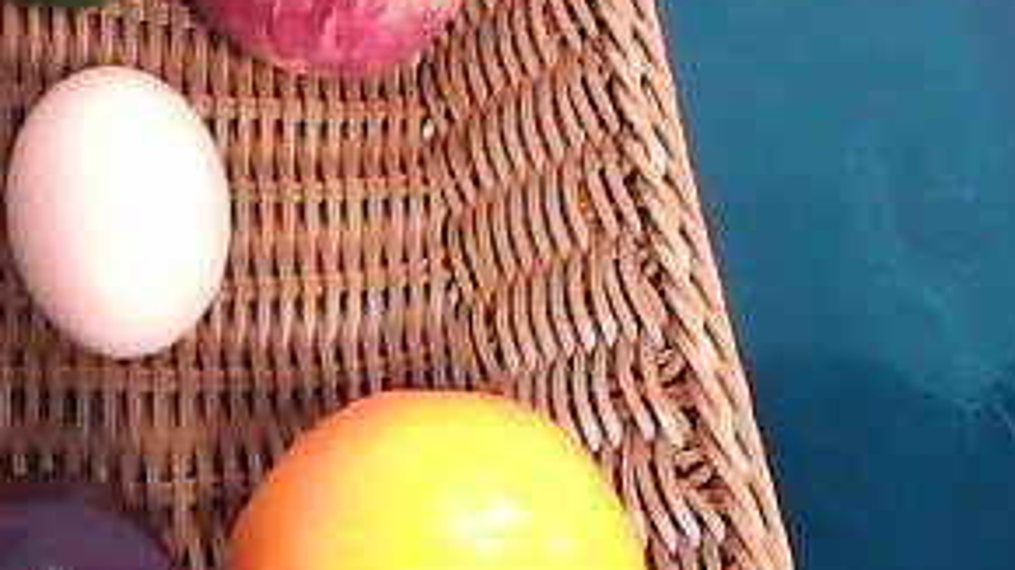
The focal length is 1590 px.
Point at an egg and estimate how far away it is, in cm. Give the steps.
Position in the image: (120, 197)
Edges: (117, 68), (117, 354)
Size in pixels = 354 - 68 = 286 px
Actual size ≈ 5.7 cm
Depth = focal length × actual size / size in pixels = 1590 × 5.7 / 286 = 31.7 cm
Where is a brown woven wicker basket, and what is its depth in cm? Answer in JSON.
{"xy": [477, 218], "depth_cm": 36.2}
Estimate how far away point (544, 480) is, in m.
0.28
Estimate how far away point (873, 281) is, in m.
0.42
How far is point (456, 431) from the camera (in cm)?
28.6
